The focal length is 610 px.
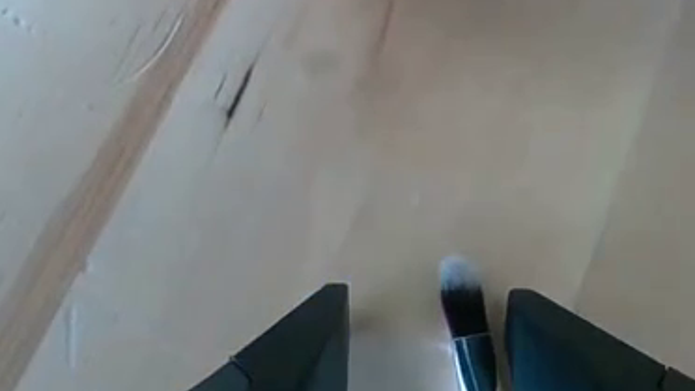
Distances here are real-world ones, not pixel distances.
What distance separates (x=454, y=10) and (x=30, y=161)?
3.70 inches

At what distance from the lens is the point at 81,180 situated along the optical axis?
4.99 inches

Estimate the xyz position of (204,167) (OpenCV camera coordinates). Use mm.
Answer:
(-29, -6, 125)

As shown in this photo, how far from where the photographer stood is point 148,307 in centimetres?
11.8

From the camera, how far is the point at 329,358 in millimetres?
80

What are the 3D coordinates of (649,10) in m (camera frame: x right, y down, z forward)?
(0.064, -0.039, 0.125)

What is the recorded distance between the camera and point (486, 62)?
0.125m

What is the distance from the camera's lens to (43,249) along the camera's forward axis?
0.124 meters

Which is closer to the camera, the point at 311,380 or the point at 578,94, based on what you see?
the point at 311,380

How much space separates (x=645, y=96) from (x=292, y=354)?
0.296 feet

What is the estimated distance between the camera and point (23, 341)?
119 millimetres

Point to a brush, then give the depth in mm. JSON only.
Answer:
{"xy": [469, 362], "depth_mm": 108}

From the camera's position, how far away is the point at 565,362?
0.259 feet

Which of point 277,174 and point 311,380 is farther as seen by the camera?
point 277,174

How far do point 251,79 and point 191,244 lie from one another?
0.036 meters

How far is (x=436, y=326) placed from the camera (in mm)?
112

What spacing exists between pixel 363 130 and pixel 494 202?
1.18 inches
